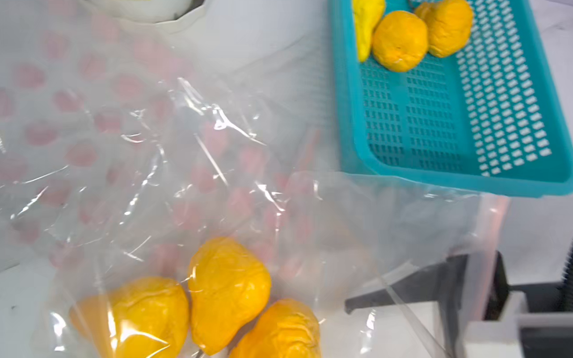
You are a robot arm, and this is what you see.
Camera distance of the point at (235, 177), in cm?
32.7
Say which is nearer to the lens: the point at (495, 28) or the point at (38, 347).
point at (38, 347)
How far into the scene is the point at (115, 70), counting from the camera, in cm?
34.1
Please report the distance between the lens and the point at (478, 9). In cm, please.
44.1
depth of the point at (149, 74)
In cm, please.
34.8
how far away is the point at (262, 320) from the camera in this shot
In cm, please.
24.2
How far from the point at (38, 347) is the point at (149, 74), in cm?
26.2
